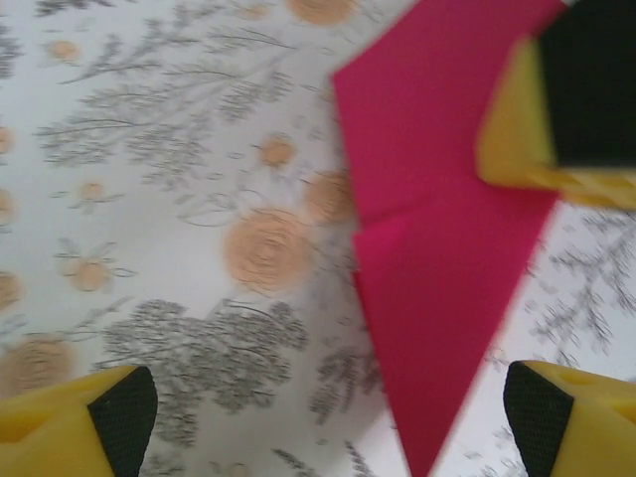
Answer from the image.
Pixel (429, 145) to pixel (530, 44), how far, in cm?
5.8 cm.
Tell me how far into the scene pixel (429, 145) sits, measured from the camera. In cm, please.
15.0 cm.
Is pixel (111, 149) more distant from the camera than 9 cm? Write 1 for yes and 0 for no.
1
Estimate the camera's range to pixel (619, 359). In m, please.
0.178 m.
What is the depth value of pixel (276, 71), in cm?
22.1 cm.
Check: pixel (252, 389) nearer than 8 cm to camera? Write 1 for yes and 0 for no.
0
